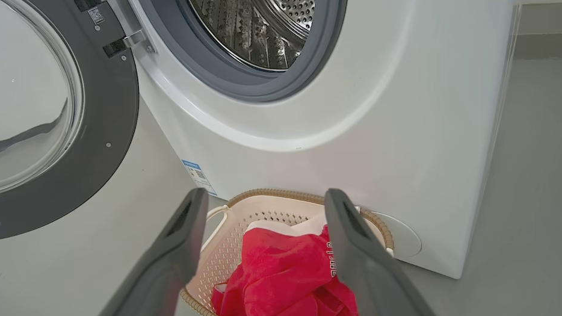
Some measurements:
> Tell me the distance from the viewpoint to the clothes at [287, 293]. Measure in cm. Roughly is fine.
38 cm.
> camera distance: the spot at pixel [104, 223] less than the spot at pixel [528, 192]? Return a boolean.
False
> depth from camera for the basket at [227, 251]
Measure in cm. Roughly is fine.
51 cm.
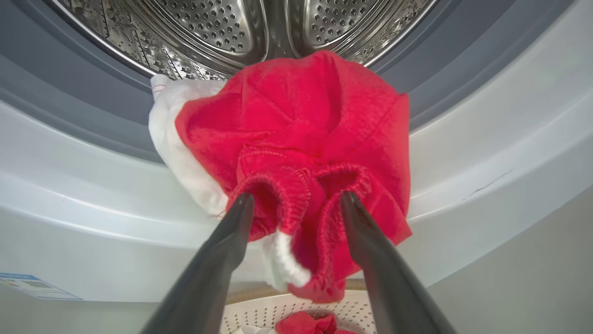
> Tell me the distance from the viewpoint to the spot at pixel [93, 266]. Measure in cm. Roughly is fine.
21 cm.
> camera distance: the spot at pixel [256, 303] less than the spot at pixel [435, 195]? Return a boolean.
False
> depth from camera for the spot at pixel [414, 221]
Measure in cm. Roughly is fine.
17 cm.
